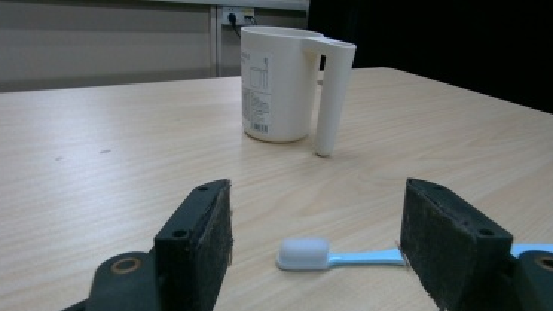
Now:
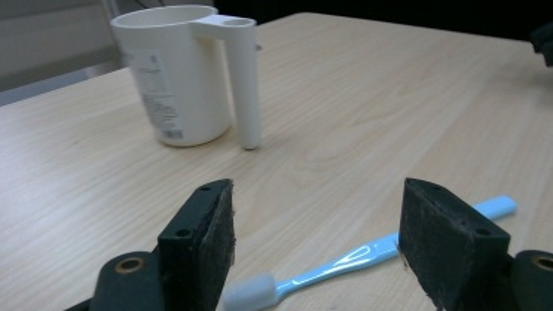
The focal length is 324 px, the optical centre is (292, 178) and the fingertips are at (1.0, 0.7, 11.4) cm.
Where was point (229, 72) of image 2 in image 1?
[324, 83]
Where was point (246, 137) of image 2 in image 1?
[321, 144]
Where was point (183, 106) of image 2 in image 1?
[275, 105]
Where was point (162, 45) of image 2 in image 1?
[275, 51]
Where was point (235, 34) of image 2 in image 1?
[338, 53]
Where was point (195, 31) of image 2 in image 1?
[304, 46]
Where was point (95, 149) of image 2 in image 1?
[190, 127]
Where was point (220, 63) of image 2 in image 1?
[316, 77]
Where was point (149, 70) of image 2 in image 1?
[258, 69]
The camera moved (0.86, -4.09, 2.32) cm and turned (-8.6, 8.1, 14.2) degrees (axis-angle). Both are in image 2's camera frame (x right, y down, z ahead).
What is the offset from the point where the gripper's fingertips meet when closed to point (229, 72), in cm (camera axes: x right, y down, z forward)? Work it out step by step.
Match in image 1: (324, 83)
Lens distortion: small
Corrected for the turn = (324, 83) rotated by (8.6, -8.1, -14.2) degrees = (247, 28)
Disparity in y = 28 - 72 = -44 px
Pixels from centre = 28 - 178 = -150 px
Depth = (focal length * move down - pixels from centre * move ahead) / disparity = (324 * (-4.09) - (-150) * 2.32) / (-44) = (-1325.16 - (-348)) / (-44) = -977.16 / (-44) = 22.2 cm
Right of the camera = (x - centre x) * depth / focal length = (229 - 292) * 22.2 / 324 = -4.3 cm
Down from the camera = (y - centre y) * depth / focal length = (72 - 178) * 22.2 / 324 = -7.3 cm
From the fingertips = (right, down, depth) - fingertips = (-4.3, -7.3, 22.2) - (1.0, 0.7, 11.4) = (-5.3, -8.0, 10.8) cm
Between the fingers? no
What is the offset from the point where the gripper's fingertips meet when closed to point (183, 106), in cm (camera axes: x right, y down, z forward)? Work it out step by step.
Match in image 1: (275, 105)
Lens distortion: small
Corrected for the turn = (275, 105) rotated by (8.6, -8.1, -14.2) degrees = (202, 63)
Disparity in y = 63 - 106 = -43 px
Pixels from centre = 63 - 178 = -115 px
Depth = (focal length * move down - pixels from centre * move ahead) / disparity = (324 * (-4.09) - (-115) * 2.32) / (-43) = (-1325.16 - (-266.8)) / (-43) = -1058.36 / (-43) = 24.6 cm
Right of the camera = (x - centre x) * depth / focal length = (183 - 292) * 24.6 / 324 = -8.3 cm
Down from the camera = (y - centre y) * depth / focal length = (106 - 178) * 24.6 / 324 = -5.5 cm
From the fingertips = (right, down, depth) - fingertips = (-8.3, -5.5, 24.6) - (1.0, 0.7, 11.4) = (-9.3, -6.2, 13.2) cm
Between the fingers? no
